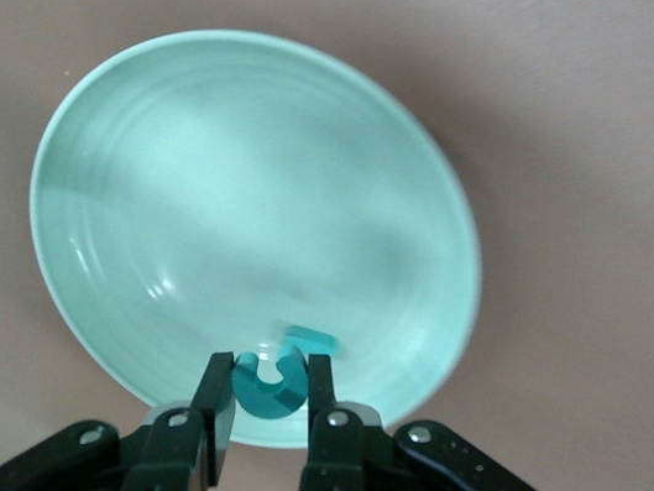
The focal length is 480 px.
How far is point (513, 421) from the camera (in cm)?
23.3
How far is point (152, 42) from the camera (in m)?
0.17
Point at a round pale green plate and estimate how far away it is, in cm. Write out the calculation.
Position in the image: (234, 188)
Edges: (31, 203), (477, 241)
Span in the image = √((477 - 31)² + (241 - 203)²) = 448 px
True span ≈ 19.1 cm
Depth = focal length · true span / span in the image = 480 · 19.1 / 448 = 20.5 cm
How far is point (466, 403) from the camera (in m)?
0.24
